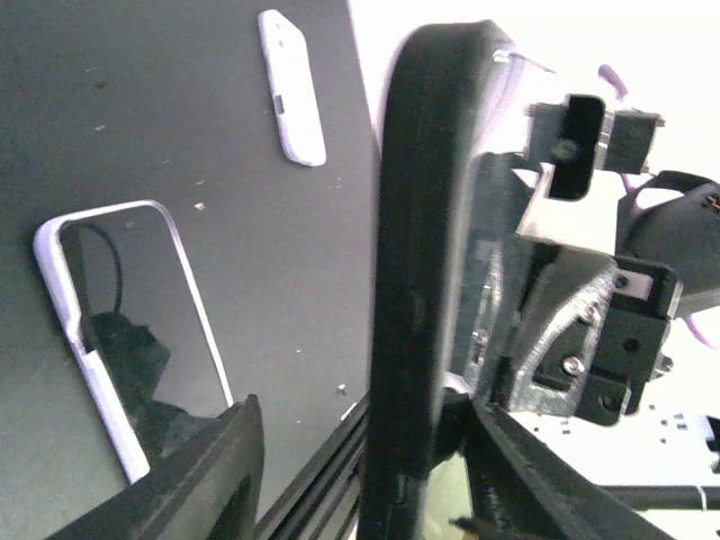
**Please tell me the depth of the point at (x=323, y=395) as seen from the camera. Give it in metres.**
0.43

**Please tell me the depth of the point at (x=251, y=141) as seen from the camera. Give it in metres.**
0.38

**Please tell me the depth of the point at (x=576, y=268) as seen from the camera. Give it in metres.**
0.16

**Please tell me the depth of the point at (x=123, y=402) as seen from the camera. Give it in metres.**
0.21

